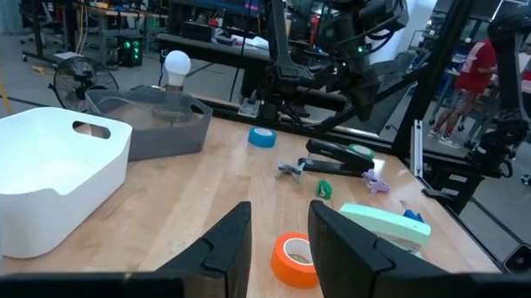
- Sweeping your eyes across this photo in one direction, from which side, left or right, should you start so that the mint stapler is seen before the orange tape roll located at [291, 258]?
= right
- Scanning sideways across the image, starting from which edge, left or right, would the mint stapler turn up sooner?
= right
